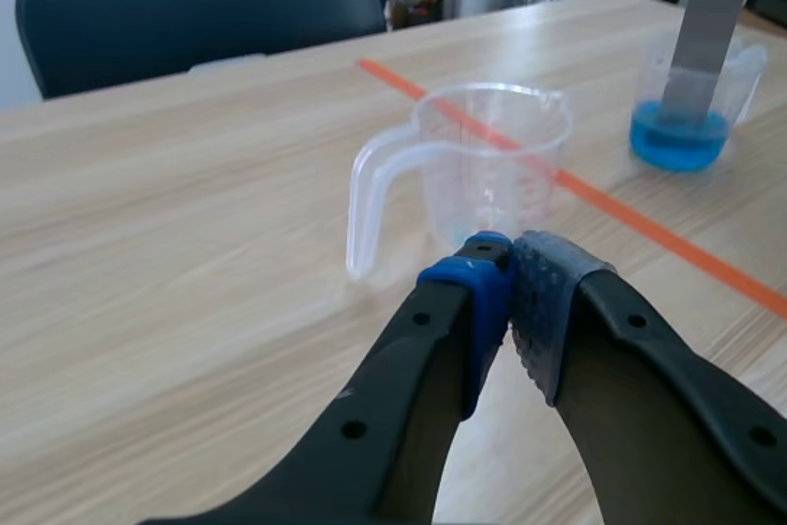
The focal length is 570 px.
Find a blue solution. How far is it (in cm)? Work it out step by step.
Position in the image: (676, 146)
Endpoints: (631, 128), (722, 147)
Apparent size = sqrt((722 - 631)**2 + (147 - 128)**2) = 93 px
True size ~ 7.4 cm
Depth = focal length * true size / apparent size = 570 * 7.4 / 93 = 45.4 cm
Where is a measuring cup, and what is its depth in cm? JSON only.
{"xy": [505, 175], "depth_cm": 31.3}
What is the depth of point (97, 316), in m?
0.313
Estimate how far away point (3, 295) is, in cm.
32.1
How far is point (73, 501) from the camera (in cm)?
23.1
